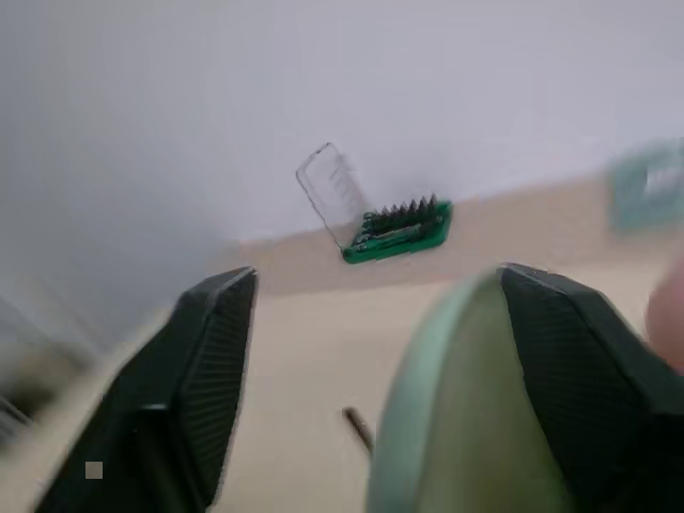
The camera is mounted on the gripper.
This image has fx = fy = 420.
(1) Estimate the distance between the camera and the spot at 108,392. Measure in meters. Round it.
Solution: Roughly 0.06 m
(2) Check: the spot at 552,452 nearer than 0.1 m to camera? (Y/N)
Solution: Y
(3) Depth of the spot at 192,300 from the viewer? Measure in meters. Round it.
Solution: Roughly 0.07 m
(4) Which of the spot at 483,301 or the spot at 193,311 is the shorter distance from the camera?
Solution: The spot at 193,311
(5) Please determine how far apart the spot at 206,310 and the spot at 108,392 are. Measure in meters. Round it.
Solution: Roughly 0.02 m
